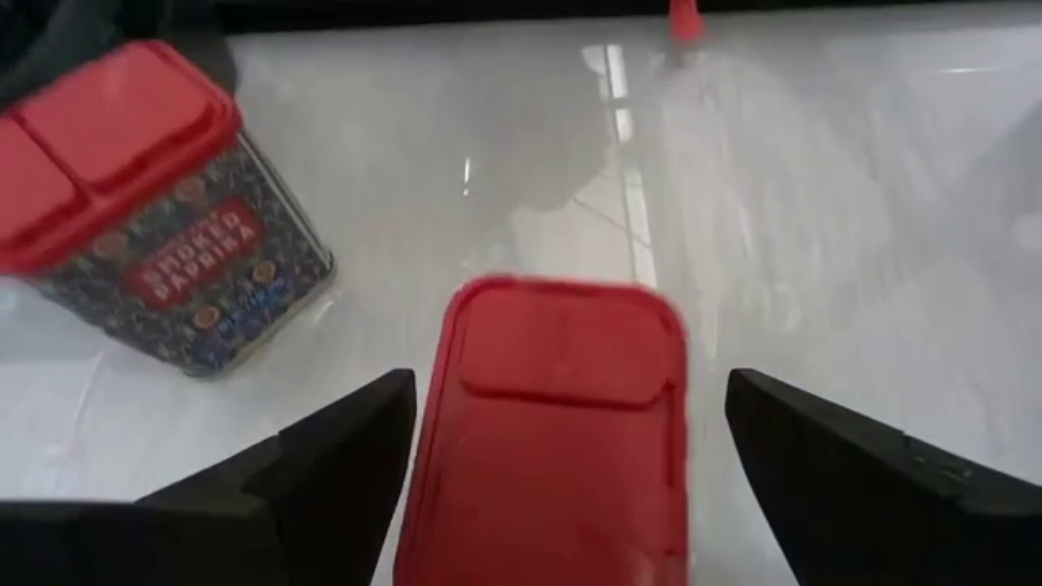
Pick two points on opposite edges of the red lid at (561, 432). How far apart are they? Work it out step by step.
Actual span ≈ 4.5 cm
Edge pixels: (422, 432), (684, 432)
Apparent span = 684 - 422 = 262 px
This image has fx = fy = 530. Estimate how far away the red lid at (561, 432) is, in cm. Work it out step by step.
Depth = focal length * actual span / apparent span = 530 * 4.5 / 262 = 9.1 cm
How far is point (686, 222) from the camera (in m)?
0.20
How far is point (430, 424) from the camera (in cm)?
9.0
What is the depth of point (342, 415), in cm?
8.2
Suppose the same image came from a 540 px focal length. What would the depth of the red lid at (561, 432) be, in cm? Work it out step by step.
Depth = focal length * actual span / apparent span = 540 * 4.5 / 262 = 9.3 cm
